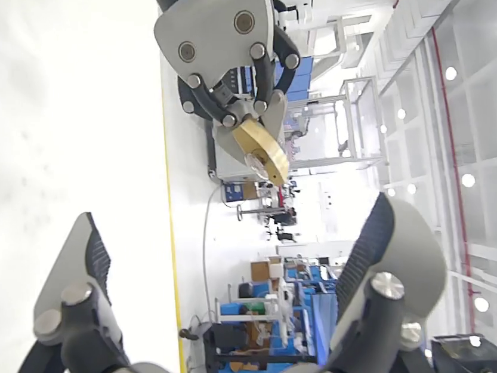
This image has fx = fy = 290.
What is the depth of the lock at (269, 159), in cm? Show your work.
Actual size ~ 4.8 cm
Endpoints: (240, 123), (286, 179)
Size in the image = sqrt((286 - 240)**2 + (179 - 123)**2) = 72 px
Distance = focal length * actual size / size in the image = 290 * 4.8 / 72 = 19.3 cm
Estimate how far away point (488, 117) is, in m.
3.928
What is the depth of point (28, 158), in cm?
29.1
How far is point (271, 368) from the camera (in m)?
2.554
